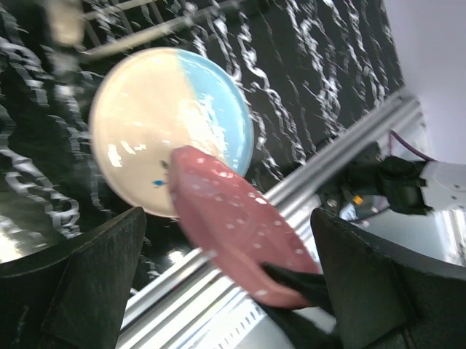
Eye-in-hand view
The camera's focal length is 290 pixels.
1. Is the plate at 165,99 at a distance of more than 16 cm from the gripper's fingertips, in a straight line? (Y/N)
Y
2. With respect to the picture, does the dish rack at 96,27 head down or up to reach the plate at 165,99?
down
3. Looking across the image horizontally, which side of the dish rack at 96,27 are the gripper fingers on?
right
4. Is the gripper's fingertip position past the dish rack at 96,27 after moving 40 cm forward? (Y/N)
Y
